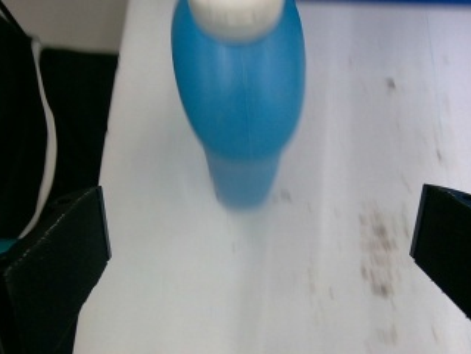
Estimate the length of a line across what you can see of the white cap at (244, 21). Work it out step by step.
True span ≈ 2.7 cm
Endpoints: (196, 21), (277, 21)
Span in the image = 277 − 196 = 81 px
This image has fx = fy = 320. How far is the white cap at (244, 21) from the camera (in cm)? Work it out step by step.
Distance = focal length × true span ÷ span in the image = 320 × 2.7 ÷ 81 = 10.7 cm
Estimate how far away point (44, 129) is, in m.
0.371
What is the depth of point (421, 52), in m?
0.297
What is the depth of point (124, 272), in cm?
25.9
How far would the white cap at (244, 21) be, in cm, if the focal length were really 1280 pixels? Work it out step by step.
Distance = focal length × true span ÷ span in the image = 1280 × 2.7 ÷ 81 = 42.7 cm
